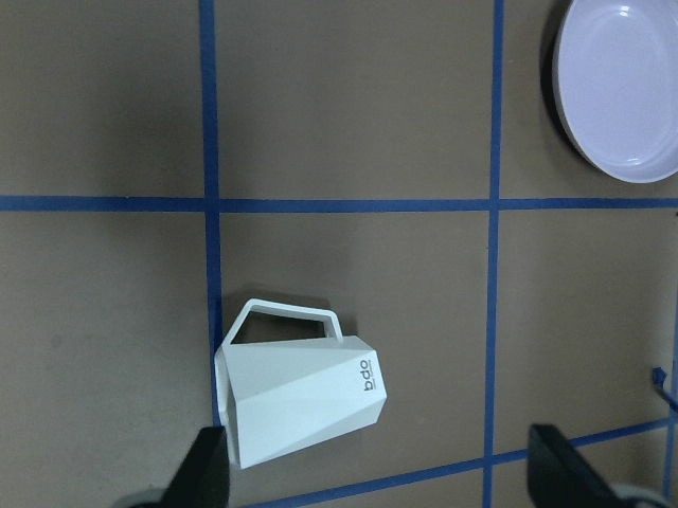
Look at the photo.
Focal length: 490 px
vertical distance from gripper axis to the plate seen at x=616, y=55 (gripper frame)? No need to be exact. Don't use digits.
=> Two hundred ten millimetres up.
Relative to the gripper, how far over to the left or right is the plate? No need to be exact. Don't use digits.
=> Two hundred forty millimetres right.
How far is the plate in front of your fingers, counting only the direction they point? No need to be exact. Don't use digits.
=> Three hundred eleven millimetres.
